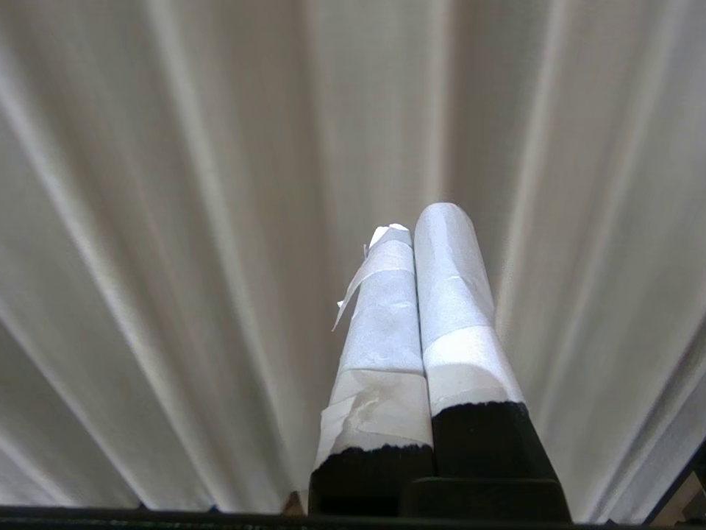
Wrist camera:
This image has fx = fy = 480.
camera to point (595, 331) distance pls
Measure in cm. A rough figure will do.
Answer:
around 64 centimetres
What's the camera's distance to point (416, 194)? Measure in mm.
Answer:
around 506 millimetres
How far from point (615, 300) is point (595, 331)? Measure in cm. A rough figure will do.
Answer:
around 6 centimetres
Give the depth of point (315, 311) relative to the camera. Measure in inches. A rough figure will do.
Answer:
around 25 inches
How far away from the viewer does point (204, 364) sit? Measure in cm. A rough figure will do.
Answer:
around 69 centimetres
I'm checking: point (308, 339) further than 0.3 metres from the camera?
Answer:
yes
